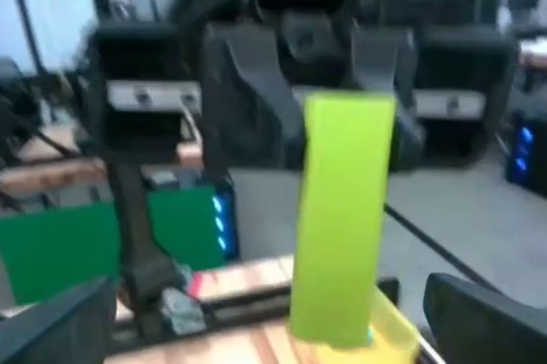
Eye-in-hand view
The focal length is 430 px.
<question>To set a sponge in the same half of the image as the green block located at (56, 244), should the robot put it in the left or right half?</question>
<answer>left</answer>
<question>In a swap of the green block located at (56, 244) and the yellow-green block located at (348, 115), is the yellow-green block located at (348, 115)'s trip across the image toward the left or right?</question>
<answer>left</answer>
